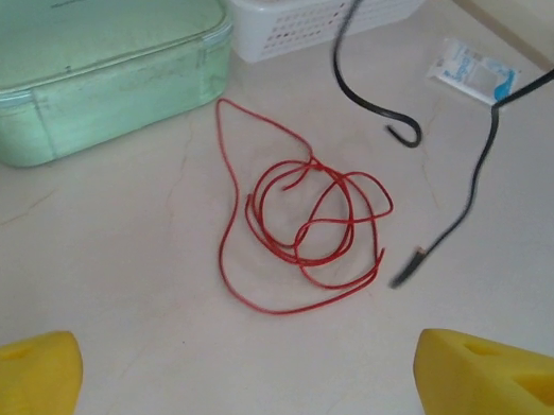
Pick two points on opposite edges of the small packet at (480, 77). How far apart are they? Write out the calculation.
Actual size: about 9.8 cm
Edge pixels: (440, 57), (510, 92)
Size in pixels = sqrt((510 - 440)^2 + (92 - 57)^2) = 78 px
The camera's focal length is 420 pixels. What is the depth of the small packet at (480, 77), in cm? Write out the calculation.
Distance = focal length * actual size / size in pixels = 420 * 9.8 / 78 = 52.8 cm
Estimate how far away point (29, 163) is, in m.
0.38
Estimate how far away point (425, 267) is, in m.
0.38
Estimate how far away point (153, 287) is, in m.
0.34
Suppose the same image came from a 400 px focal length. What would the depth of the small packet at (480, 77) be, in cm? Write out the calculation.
Distance = focal length * actual size / size in pixels = 400 * 9.8 / 78 = 50.3 cm
